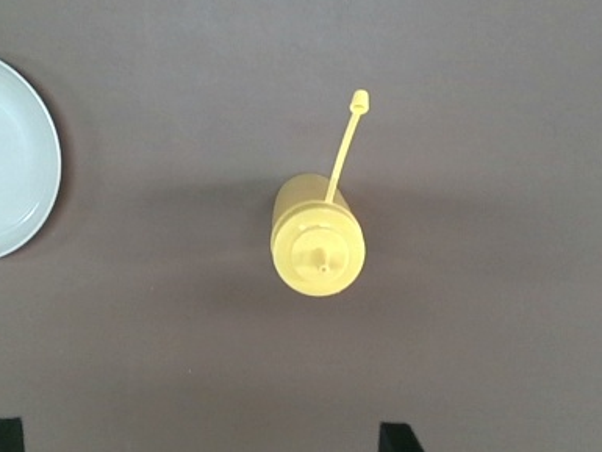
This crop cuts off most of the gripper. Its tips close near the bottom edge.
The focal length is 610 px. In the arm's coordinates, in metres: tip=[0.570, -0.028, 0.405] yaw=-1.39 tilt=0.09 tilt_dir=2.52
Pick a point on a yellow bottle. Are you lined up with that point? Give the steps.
Yellow bottle: at (316, 238)
Spot straight below the gripper: (257, 203)
Gap right in the image: about 0.044 m
Gap up in the image: about 0.003 m
Image right, in the arm's axes = (cos(yaw), sin(yaw)) = (cos(-1.39), sin(-1.39)) = (0.180, -0.984)
Image up, in the arm's axes = (-sin(yaw), cos(yaw)) = (0.984, 0.180)
Move = gap right * image right + gap up * image up = 0.044 * (0.180, -0.984) + 0.003 * (0.984, 0.180) = (0.011, -0.043) m
New position = tip + move = (0.570, -0.028) + (0.011, -0.043) = (0.581, -0.071) m
Distance to move = sqrt(0.011^2 + (-0.043)^2) = 0.044 m
Lined up (within 0.02 m)? 0.044 >= 0.02, so no
